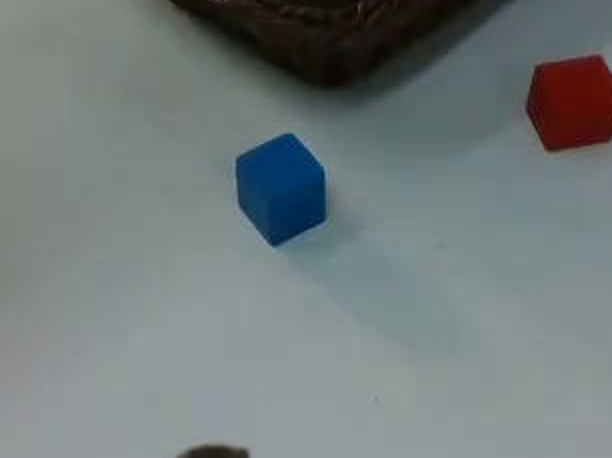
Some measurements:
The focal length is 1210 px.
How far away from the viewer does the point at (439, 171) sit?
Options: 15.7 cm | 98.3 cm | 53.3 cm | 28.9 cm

53.3 cm

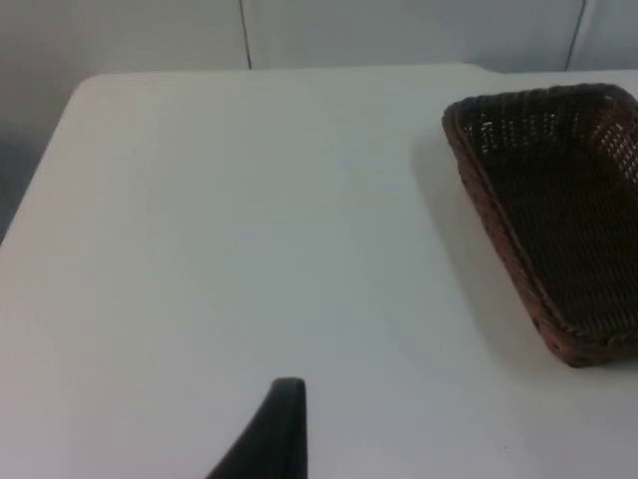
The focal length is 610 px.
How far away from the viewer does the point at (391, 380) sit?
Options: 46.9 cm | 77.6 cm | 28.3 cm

46.9 cm

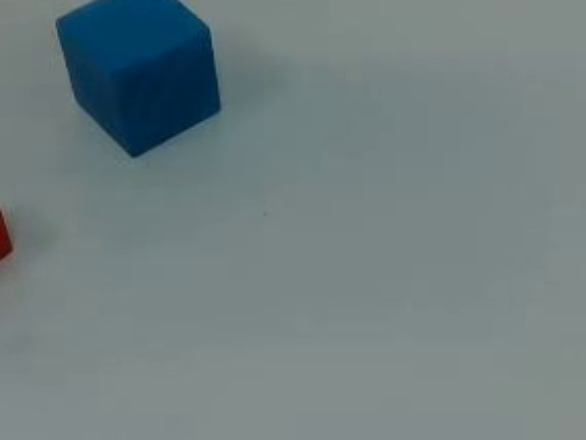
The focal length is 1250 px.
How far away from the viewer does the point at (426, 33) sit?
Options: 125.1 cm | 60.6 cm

60.6 cm

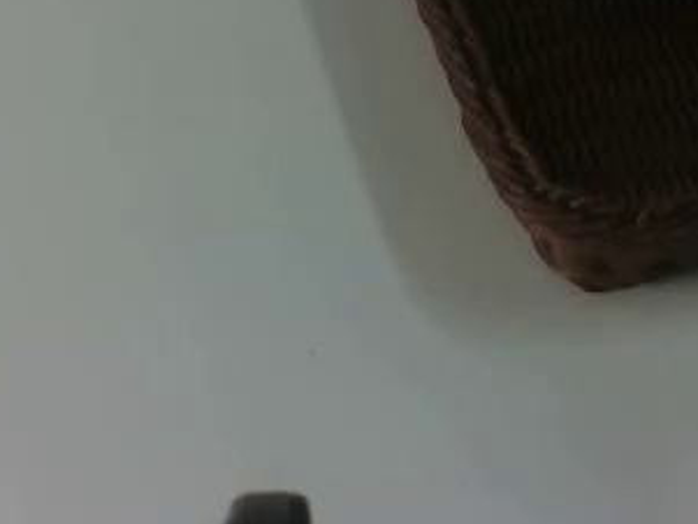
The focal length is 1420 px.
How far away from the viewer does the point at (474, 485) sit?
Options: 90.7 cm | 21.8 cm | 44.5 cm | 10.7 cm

44.5 cm

